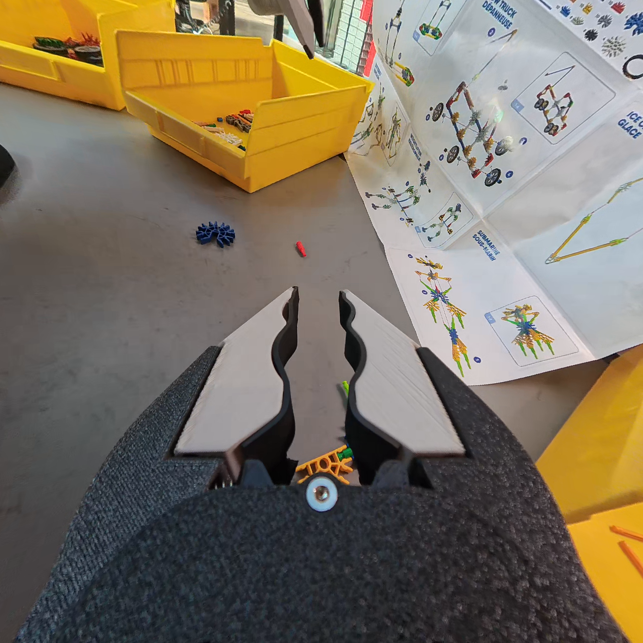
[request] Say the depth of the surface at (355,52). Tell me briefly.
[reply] It's about 400.8 centimeters away.
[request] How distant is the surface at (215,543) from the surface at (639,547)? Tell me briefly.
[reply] About 29.6 centimeters, straight-line.
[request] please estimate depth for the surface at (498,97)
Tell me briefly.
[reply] Maybe 28.8 centimeters.
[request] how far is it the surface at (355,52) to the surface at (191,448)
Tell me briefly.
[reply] roughly 565.9 centimeters
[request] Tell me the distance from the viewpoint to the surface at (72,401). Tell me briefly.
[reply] That's 16.8 centimeters.
